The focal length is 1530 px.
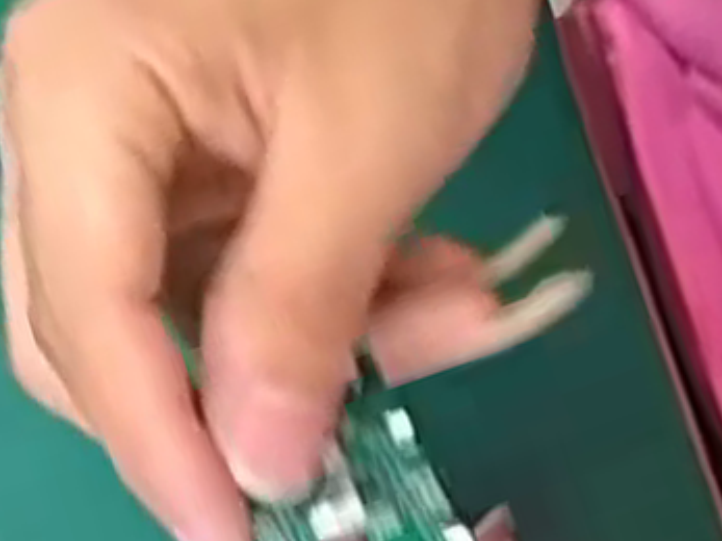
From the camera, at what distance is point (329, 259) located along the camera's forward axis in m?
0.228

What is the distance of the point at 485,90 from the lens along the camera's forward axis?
241 mm

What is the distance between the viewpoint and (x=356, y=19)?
0.758ft

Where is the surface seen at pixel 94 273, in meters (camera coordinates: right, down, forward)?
(-0.037, 0.000, 0.212)

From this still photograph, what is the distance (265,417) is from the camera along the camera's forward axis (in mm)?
225

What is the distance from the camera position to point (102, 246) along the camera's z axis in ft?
0.697

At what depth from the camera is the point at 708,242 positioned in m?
0.468

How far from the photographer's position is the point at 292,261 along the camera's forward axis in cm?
22.6

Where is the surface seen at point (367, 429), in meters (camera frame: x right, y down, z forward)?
(0.001, 0.025, 0.241)

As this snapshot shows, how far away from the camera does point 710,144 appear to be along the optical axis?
480 mm

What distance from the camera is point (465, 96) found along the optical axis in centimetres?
23.9
